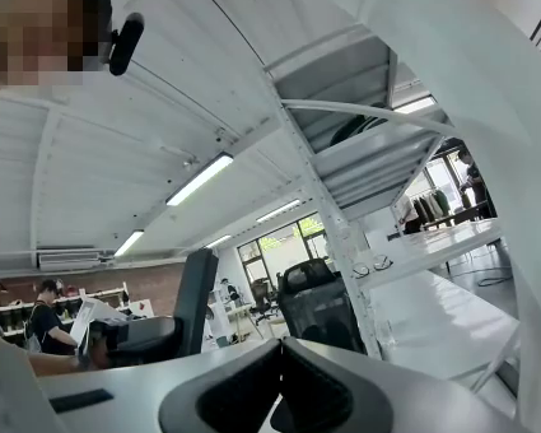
Input: Camera-to-spot seen at <194, 293> range in m? Answer in JSON.
Output: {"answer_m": 0.20}
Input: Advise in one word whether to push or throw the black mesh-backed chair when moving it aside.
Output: Push
Input: How much deeper does pixel <117, 227> sit in the image than pixel <176, 163> in m? Answer in JSON.
Output: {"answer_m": 0.79}
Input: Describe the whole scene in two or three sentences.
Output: The view is tilted and looks across a pale work surface into a bright workshop or office with a white ceiling and long strip lights. A white metal shelving frame stands on the right, with a black mesh-backed chair near the middle and large windows behind it. A person in dark clothing is on the left, and racks of clothes can be seen at the far right.
Input: distance between pixel <133, 254> and pixel <343, 347> in m? Answer in JSON.
Output: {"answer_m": 5.33}
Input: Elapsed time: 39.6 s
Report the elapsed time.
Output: 39.6 s
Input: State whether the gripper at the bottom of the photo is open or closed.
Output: Closed or nearly closed
